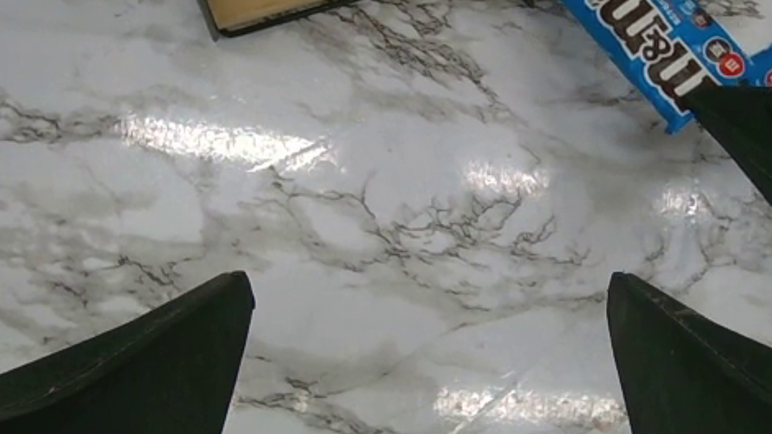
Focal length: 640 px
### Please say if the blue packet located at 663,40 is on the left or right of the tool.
Right

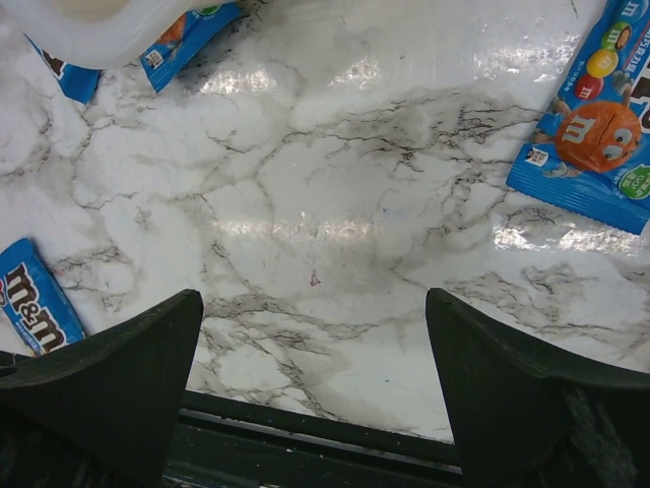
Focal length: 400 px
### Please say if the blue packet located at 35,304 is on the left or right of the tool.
Left

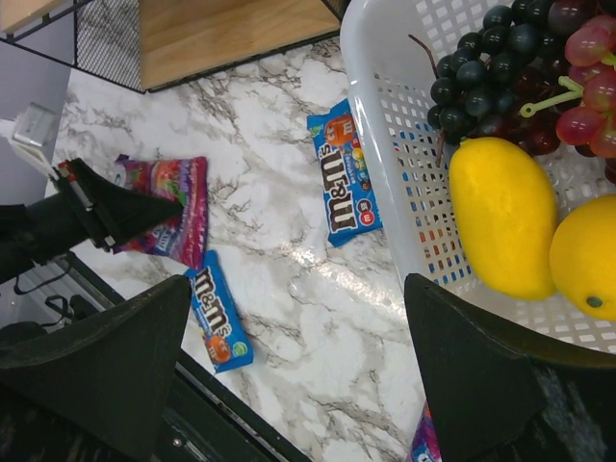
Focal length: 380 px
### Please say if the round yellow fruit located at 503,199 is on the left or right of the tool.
Right

